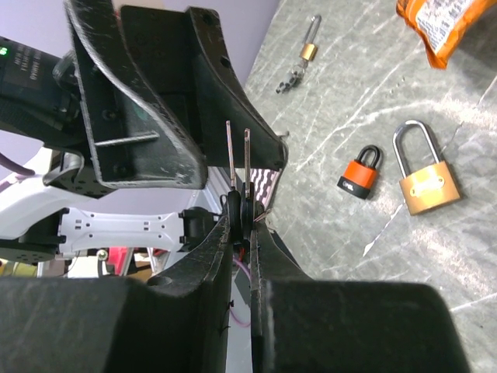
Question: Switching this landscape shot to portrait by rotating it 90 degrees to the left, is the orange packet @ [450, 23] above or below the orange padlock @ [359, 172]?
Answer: above

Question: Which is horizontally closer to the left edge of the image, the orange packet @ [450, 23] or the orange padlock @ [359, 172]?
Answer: the orange padlock

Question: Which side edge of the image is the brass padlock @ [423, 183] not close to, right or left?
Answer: left

